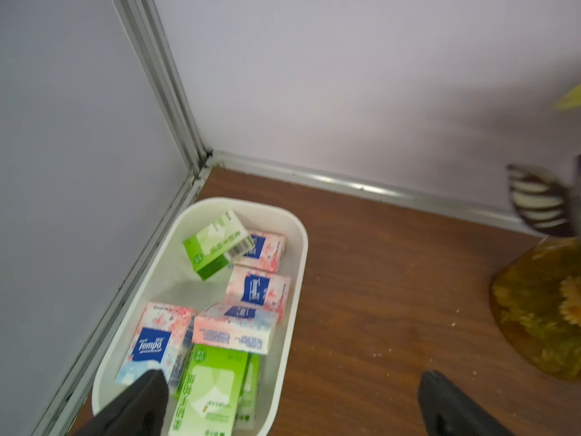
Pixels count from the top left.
Measured against the claw, the white oblong plastic storage box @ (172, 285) lies left.
For the fingers to line up with the green-and-white pocket tissue packet @ (211, 385), the hand should shift 7.9 cm to the left.
In the gripper's forward direction, the gap from the tips to the green-and-white pocket tissue packet @ (211, 385) measures 8.1 cm.
